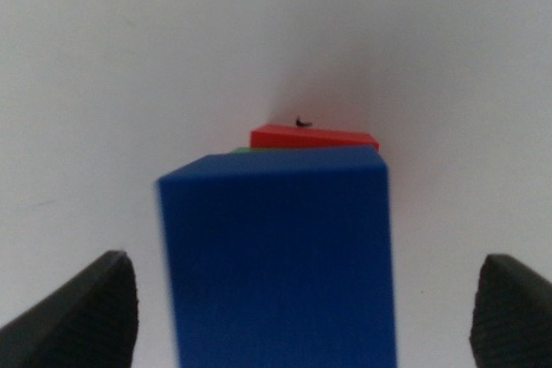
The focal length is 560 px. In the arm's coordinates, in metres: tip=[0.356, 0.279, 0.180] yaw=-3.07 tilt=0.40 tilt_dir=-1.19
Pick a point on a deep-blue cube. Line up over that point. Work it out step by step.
Deep-blue cube: at (277, 214)
Where the gripper would land: (306, 277)
Error right in the image ≈ -0.007 m
Error up in the image ≈ 0.016 m
Image right, in the arm's axes = (cos(yaw), sin(yaw)) = (cos(-3.07), sin(-3.07)) = (-0.997, -0.072)
Image up, in the arm's axes = (-sin(yaw), cos(yaw)) = (0.072, -0.997)
Move = error right × image right + error up × image up = -0.007 × (-0.997, -0.072) + 0.016 × (0.072, -0.997) = (0.008, -0.015) m
Goal = tip + move = (0.356, 0.279) + (0.008, -0.015) = (0.364, 0.264) m
Length of the move = √(0.008² + (-0.015)²) = 0.017 m
Lined up before the move (within 0.02 m)? 0.017 < 0.02, so yes
